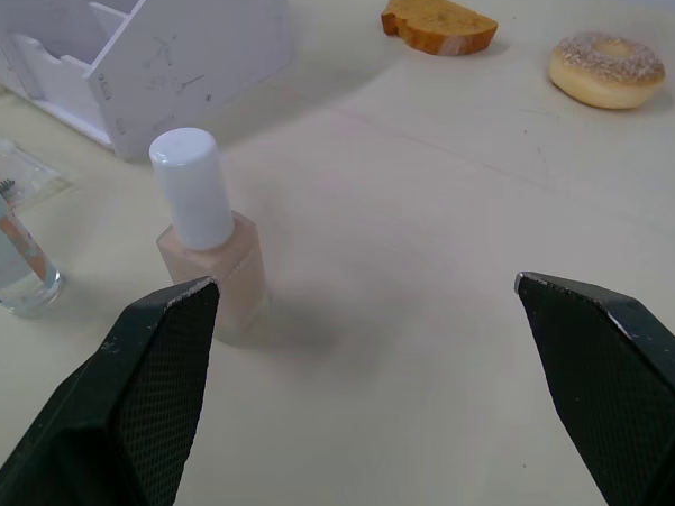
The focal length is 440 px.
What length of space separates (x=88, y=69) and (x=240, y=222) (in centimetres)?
17.5

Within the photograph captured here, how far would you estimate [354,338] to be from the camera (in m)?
0.223

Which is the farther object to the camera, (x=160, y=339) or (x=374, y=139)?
(x=374, y=139)

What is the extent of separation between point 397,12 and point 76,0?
0.944 ft

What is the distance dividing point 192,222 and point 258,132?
0.194m

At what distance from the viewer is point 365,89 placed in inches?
15.38

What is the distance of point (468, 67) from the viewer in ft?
1.372

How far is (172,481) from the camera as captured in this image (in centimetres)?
7.1

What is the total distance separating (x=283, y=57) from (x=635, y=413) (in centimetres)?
41.0

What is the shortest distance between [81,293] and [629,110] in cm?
43.4

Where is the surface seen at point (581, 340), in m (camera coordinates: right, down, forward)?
(0.043, 0.015, 0.078)

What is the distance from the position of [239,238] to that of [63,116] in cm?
24.5

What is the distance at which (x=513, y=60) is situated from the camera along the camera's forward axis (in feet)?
1.404

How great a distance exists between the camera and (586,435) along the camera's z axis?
3.04 inches

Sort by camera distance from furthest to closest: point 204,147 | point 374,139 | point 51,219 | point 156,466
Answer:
point 374,139 → point 51,219 → point 204,147 → point 156,466

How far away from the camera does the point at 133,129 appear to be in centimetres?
30.9

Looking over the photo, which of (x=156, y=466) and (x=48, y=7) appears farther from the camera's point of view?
(x=48, y=7)

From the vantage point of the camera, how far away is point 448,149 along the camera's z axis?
0.335 meters

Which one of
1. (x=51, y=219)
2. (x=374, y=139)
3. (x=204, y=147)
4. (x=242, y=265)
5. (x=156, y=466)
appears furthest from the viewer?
(x=374, y=139)

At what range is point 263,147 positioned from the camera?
1.089 ft

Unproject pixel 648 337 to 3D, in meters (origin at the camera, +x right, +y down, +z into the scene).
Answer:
(0.047, 0.013, 0.067)

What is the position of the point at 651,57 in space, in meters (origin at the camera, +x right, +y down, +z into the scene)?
(0.263, -0.163, 0.368)
